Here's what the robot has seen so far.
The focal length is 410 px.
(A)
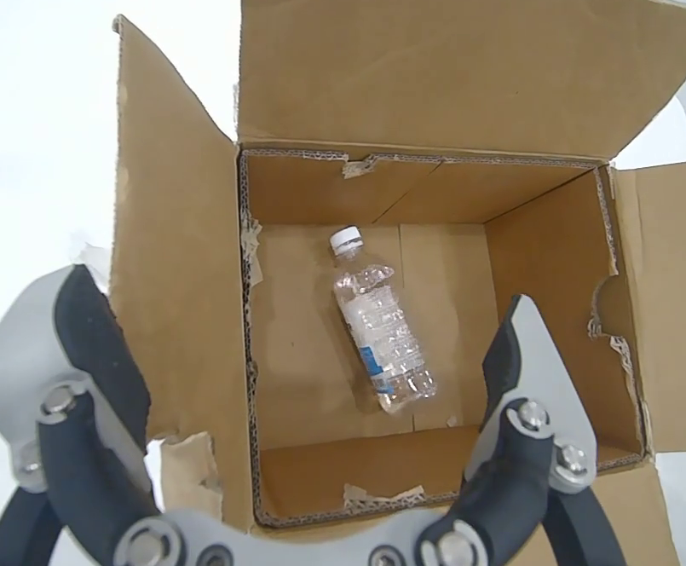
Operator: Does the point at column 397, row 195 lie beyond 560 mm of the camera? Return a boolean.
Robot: false
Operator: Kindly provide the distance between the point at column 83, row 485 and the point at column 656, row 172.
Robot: It's about 438 mm.
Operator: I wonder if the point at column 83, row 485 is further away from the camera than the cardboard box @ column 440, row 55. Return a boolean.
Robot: false
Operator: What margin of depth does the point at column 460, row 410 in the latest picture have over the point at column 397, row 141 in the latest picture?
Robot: Roughly 144 mm.
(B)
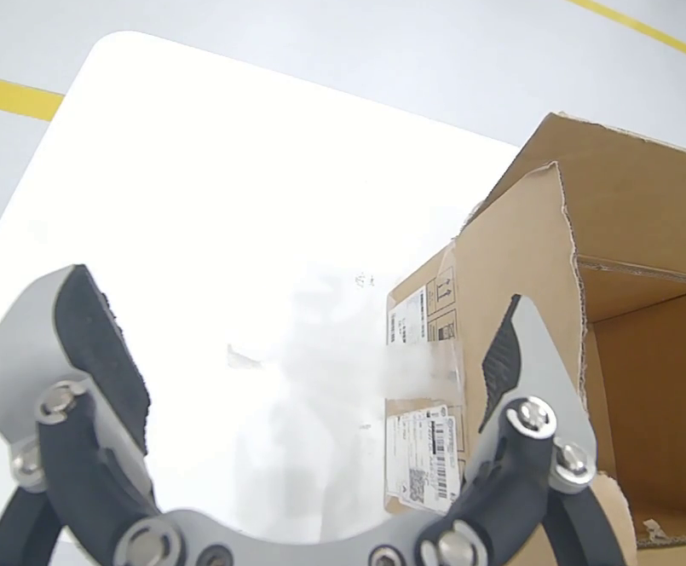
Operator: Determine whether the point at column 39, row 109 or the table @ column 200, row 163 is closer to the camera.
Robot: the table @ column 200, row 163
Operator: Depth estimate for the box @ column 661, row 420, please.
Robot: Looks like 444 mm.
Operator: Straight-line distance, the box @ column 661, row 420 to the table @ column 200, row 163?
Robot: ~588 mm
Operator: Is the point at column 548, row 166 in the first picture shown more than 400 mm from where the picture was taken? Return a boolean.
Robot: false
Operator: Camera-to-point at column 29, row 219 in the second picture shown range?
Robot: Roughly 401 mm from the viewpoint.
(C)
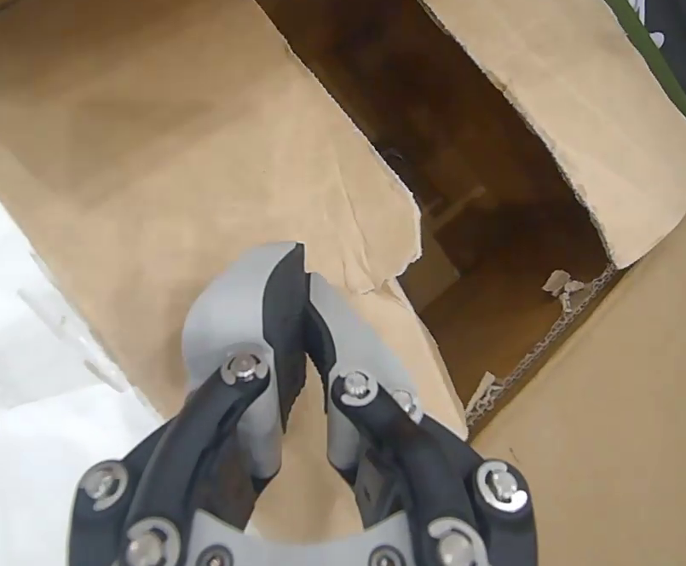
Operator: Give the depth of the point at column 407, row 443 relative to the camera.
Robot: Depth: 76 mm.
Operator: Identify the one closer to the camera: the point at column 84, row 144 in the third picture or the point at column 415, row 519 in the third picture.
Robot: The point at column 415, row 519 in the third picture is closest.
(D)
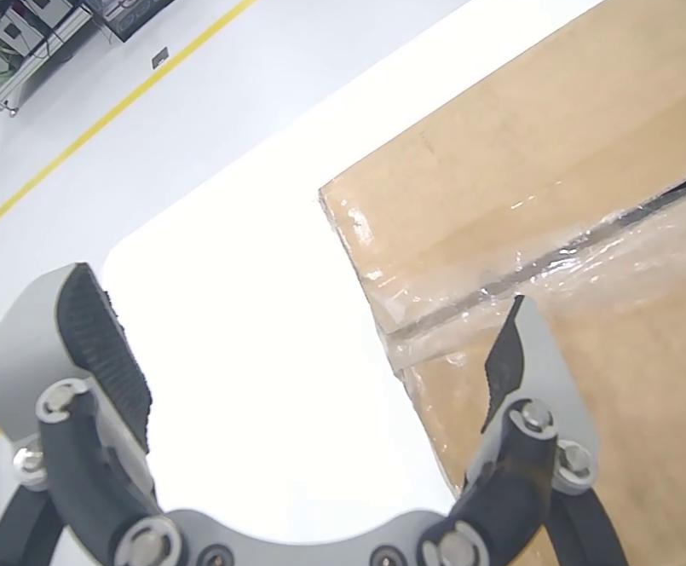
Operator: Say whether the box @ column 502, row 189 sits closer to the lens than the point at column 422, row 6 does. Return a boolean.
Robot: true
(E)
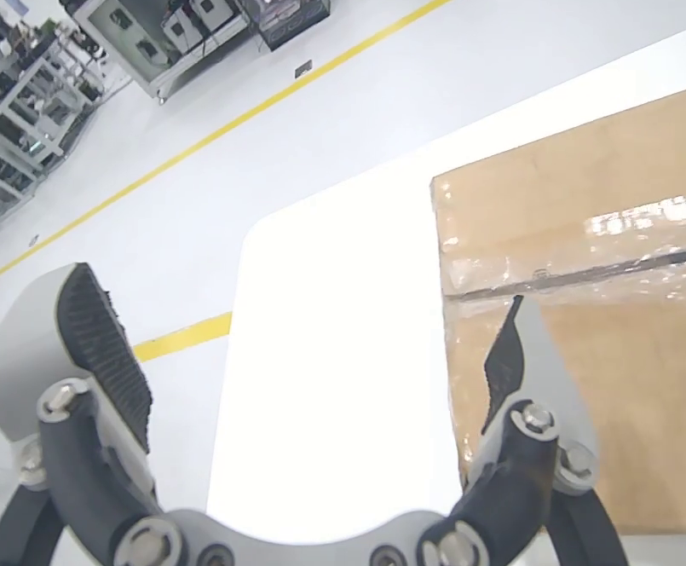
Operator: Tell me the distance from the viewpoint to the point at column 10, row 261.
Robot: Depth: 3229 mm.
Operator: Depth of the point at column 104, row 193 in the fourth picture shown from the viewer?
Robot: 1842 mm.
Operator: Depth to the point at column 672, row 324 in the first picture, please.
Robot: It's about 335 mm away.
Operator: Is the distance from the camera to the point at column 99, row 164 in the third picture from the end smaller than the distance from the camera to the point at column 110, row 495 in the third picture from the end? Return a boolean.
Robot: false
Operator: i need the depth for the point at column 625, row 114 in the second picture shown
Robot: 1882 mm or so.
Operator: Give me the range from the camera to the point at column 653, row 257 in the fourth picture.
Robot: Depth: 181 mm.
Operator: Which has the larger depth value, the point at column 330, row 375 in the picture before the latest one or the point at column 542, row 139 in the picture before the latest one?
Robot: That's the point at column 330, row 375 in the picture before the latest one.
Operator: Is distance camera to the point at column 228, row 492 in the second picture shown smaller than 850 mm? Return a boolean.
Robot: true
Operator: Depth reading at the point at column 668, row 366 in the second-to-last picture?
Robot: Roughly 167 mm from the viewpoint.
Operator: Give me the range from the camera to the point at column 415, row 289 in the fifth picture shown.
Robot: I'd say 479 mm.
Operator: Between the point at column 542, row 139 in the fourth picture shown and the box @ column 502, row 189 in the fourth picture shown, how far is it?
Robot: My estimate is 35 mm.
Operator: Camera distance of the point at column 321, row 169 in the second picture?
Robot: Roughly 529 mm from the viewpoint.
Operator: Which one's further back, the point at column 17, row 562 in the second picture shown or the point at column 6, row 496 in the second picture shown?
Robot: Farther: the point at column 6, row 496 in the second picture shown
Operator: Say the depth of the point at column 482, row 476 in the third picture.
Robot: The point at column 482, row 476 in the third picture sits about 76 mm away.
